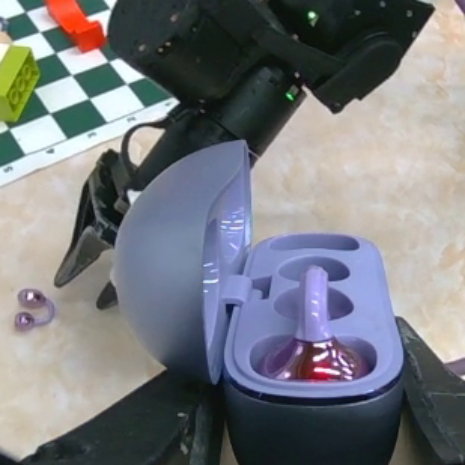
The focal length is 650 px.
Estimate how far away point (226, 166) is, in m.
0.116
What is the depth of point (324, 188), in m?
0.551
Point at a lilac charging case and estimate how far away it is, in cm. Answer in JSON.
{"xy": [206, 286], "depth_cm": 9.4}
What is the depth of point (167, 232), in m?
0.097
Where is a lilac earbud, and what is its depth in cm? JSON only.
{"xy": [33, 300], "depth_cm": 46.0}
